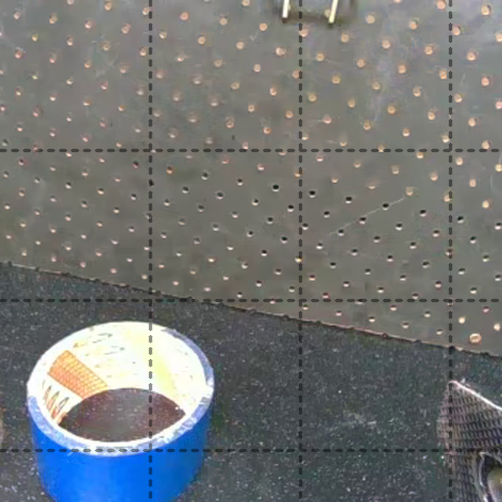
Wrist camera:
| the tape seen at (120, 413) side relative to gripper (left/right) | left |
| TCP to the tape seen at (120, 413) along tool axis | 12.3 cm |
